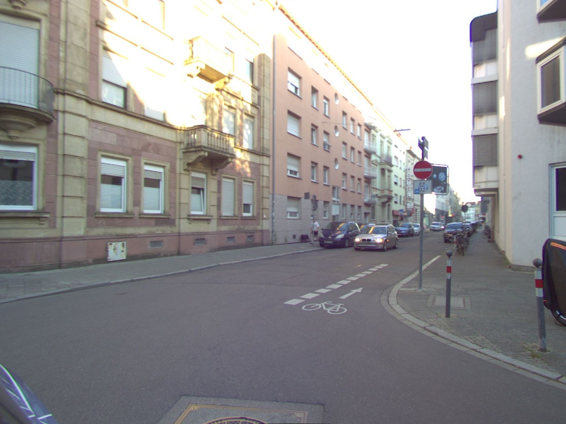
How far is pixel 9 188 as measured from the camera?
1015 centimetres

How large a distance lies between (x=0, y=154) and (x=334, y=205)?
23.2 m

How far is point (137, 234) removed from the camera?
12967 mm

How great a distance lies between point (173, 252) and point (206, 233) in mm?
1941

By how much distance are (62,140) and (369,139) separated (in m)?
33.1

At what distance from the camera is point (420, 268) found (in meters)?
12.7

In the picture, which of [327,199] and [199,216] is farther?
[327,199]

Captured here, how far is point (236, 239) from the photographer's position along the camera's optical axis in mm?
17902

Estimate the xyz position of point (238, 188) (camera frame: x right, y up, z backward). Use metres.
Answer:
(-2.26, 1.17, -18.28)

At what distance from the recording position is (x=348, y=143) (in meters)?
32.7

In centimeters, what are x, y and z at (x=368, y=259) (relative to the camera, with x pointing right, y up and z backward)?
(372, -202, -1515)

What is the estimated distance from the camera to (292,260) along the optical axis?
1439 cm

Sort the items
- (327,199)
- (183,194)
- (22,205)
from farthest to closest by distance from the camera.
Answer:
(327,199), (183,194), (22,205)

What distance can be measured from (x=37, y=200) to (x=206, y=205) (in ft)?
22.2

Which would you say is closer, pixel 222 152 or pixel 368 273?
pixel 368 273

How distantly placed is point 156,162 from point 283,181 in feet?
31.7

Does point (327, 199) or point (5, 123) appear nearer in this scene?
point (5, 123)

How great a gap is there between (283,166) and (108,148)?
11.7m

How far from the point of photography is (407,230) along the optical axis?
1520 inches

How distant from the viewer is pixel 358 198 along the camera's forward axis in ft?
115

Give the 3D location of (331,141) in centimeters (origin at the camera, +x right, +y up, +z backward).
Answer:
(408, 571, -2915)

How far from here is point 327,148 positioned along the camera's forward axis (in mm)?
28737

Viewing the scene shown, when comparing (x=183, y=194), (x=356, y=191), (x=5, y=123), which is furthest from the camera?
(x=356, y=191)
